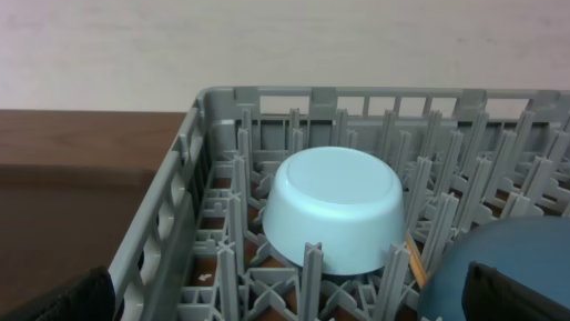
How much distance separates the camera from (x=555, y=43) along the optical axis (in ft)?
1.837

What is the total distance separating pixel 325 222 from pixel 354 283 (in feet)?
0.227

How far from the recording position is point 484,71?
582 mm

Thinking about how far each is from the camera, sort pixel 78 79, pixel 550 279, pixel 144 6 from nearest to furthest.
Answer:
pixel 550 279 < pixel 144 6 < pixel 78 79

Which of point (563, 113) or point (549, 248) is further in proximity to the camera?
point (563, 113)

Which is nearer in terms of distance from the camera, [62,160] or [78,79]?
[62,160]

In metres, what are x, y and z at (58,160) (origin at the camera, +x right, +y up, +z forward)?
(-0.300, 0.000, 0.469)

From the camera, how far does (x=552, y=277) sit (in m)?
0.194

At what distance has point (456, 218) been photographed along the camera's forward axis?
1.155ft

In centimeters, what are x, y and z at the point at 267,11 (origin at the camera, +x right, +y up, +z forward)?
(-2.6, 22.1, 53.7)

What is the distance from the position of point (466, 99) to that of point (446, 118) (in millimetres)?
32

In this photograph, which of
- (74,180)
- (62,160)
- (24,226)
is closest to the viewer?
(24,226)

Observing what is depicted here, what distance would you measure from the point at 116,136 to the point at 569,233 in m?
0.535

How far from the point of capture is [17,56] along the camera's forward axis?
56.9 centimetres

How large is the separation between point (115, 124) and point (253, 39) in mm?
256

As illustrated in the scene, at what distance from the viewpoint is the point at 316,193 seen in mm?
254

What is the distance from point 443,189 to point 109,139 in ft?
1.495

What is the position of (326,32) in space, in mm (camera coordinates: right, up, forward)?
(64, 195, 552)

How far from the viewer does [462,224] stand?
0.344 meters

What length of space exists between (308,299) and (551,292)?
13.3cm

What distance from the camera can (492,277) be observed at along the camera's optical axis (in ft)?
0.274

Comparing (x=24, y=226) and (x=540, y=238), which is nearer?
(x=540, y=238)

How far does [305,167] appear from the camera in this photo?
0.285 metres
